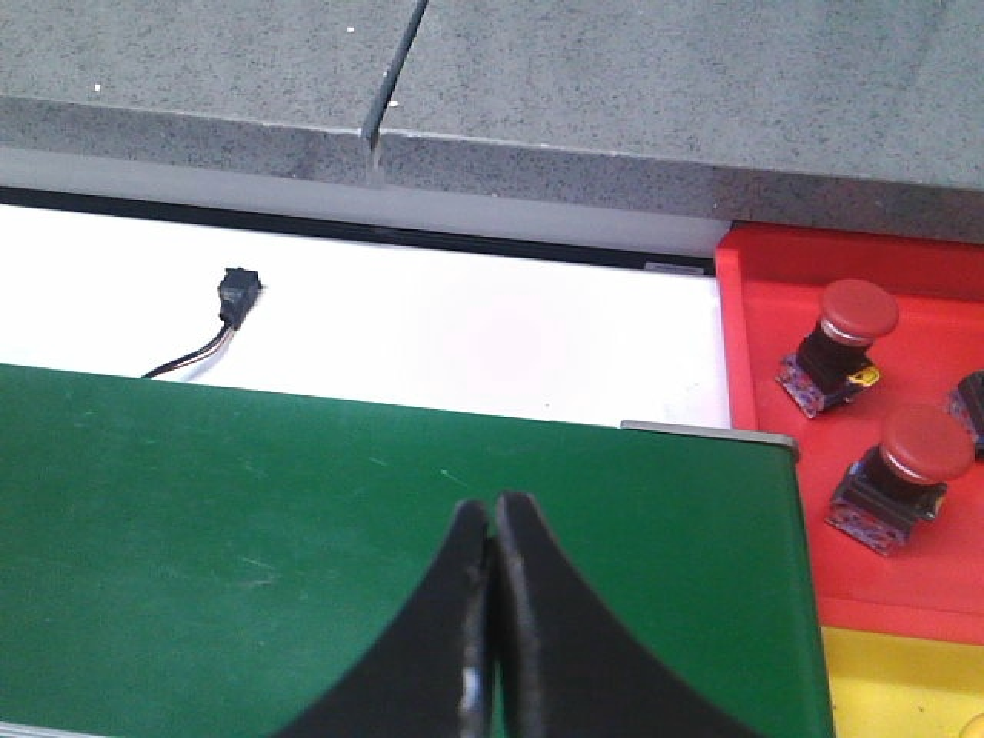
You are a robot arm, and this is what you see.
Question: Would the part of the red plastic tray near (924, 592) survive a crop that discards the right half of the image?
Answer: No

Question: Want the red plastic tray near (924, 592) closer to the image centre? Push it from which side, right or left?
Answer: Right

